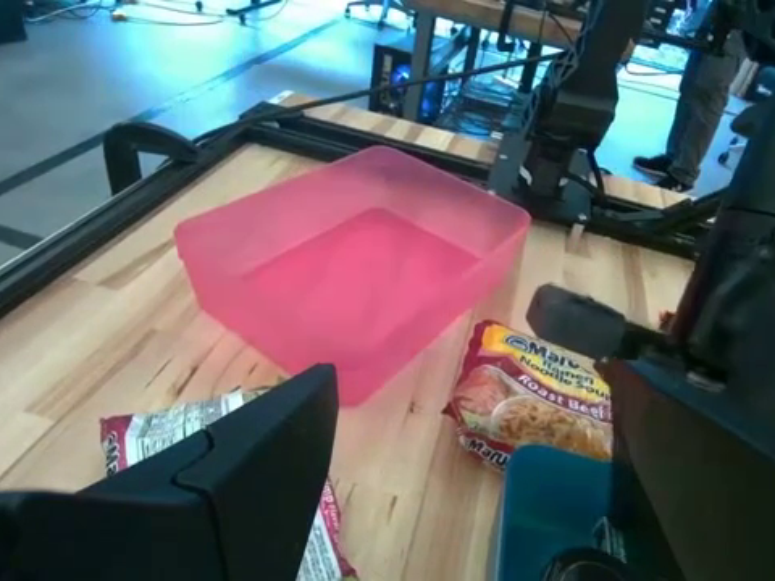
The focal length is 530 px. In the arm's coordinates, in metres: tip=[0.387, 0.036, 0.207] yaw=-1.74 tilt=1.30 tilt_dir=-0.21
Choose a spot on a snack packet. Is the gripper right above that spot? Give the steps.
Snack packet: at (530, 392)
Spot straight below the gripper: below the picture
Error right in the picture ≈ 0.075 m
Error up in the picture ≈ 0.162 m
Picture right, in the arm's axes = (cos(yaw), sin(yaw)) = (cos(-1.74), sin(-1.74)) = (-0.168, -0.986)
Picture up, in the arm's axes = (-sin(yaw), cos(yaw)) = (0.986, -0.168)
Move = error right × picture right + error up × picture up = 0.075 × (-0.168, -0.986) + 0.162 × (0.986, -0.168) = (0.147, -0.101) m
Target = tip + move = (0.387, 0.036) + (0.147, -0.101) = (0.534, -0.065) m
Length of the move = √(0.147² + (-0.101)²) = 0.178 m
Lined up (within 0.02 m)? 0.178 ≥ 0.02, so no
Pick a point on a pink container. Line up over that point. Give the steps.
Pink container: at (341, 263)
Spot straight below the gripper: below the picture
Error right in the picture ≈ -0.074 m
Error up in the picture ≈ 0.335 m
Picture right, in the arm's axes = (cos(yaw), sin(yaw)) = (cos(-1.74), sin(-1.74)) = (-0.168, -0.986)
Picture up, in the arm's axes = (-sin(yaw), cos(yaw)) = (0.986, -0.168)
Move = error right × picture right + error up × picture up = -0.074 × (-0.168, -0.986) + 0.335 × (0.986, -0.168) = (0.343, 0.017) m
Target = tip + move = (0.387, 0.036) + (0.343, 0.017) = (0.730, 0.053) m
Length of the move = √(0.343² + 0.017²) = 0.343 m
Lined up before the move (within 0.02 m)? 0.343 ≥ 0.02, so no
